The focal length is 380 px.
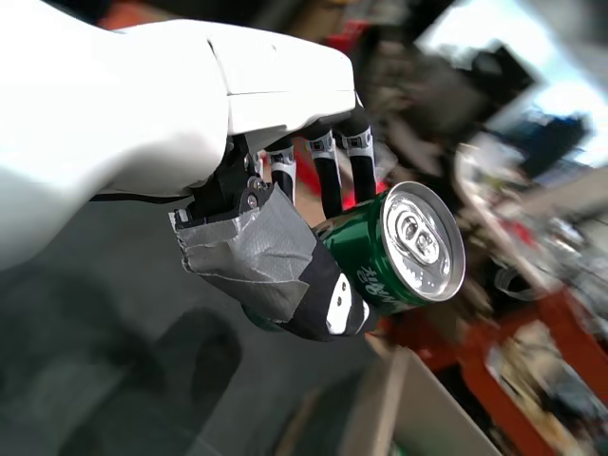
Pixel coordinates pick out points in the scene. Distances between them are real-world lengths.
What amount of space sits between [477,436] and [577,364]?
103.2 cm

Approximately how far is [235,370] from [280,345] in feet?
0.171

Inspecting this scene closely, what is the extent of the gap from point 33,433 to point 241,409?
11.5cm

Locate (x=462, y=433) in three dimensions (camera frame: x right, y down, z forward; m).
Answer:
(0.100, 0.138, 0.251)

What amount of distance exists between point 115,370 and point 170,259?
0.090 m

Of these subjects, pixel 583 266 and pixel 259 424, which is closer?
pixel 259 424

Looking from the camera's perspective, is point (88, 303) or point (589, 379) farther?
point (589, 379)

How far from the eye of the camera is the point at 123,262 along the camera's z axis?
9.78 inches

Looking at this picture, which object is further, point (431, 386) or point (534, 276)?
point (534, 276)

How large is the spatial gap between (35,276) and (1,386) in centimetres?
5.8

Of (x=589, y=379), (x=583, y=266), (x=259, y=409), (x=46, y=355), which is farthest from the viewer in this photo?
(x=583, y=266)

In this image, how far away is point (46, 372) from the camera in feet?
0.602

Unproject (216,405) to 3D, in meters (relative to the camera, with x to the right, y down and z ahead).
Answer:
(-0.061, 0.112, 0.237)

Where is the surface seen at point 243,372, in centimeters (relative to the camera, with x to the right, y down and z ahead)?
(-4.9, 10.3, 26.6)

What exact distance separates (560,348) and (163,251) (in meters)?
1.154

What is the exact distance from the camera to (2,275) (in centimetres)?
19.4

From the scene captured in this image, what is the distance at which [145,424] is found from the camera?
202mm

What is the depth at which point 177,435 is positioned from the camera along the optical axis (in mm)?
210

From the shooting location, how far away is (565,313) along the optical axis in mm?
1079

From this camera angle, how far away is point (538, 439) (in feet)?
3.733

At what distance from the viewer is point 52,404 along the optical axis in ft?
0.586

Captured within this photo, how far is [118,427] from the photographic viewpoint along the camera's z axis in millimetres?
192

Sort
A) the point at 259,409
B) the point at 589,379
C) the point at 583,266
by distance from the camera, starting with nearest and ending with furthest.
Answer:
1. the point at 259,409
2. the point at 589,379
3. the point at 583,266
